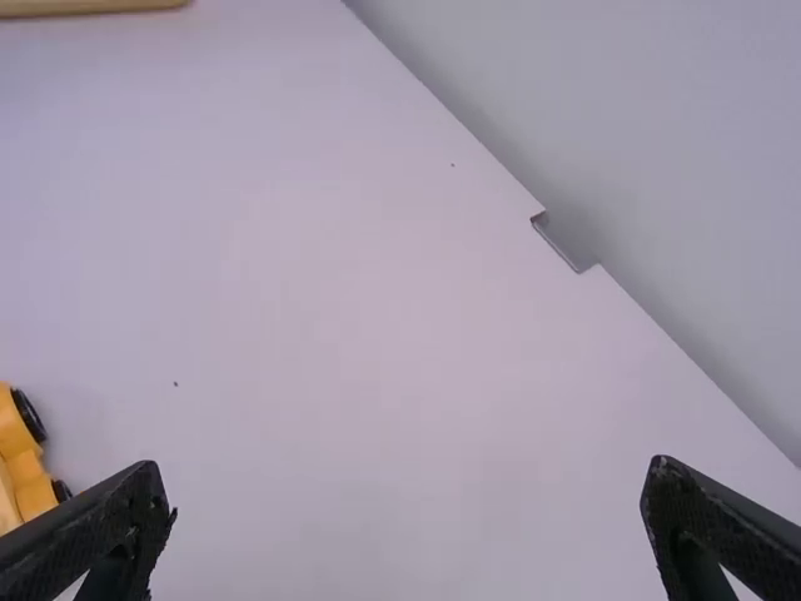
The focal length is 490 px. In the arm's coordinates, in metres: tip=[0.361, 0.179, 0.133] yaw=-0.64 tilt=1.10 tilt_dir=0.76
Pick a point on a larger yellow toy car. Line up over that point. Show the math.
Larger yellow toy car: at (29, 491)
Going straight down, the gripper lands at: (294, 584)
Error right in the image ≈ -0.112 m
Error up in the image ≈ 0.026 m
Image right, in the arm's axes = (cos(yaw), sin(yaw)) = (cos(-0.64), sin(-0.64)) = (0.802, -0.597)
Image up, in the arm's axes = (-sin(yaw), cos(yaw)) = (0.597, 0.802)
Move = error right * image right + error up * image up = -0.112 * (0.802, -0.597) + 0.026 * (0.597, 0.802) = (-0.074, 0.088) m
Target = tip + move = (0.361, 0.179) + (-0.074, 0.088) = (0.287, 0.267) m
Distance to move = sqrt((-0.074)^2 + 0.088^2) = 0.115 m
Lined up already (within 0.02 m)? 0.115 >= 0.02, so no
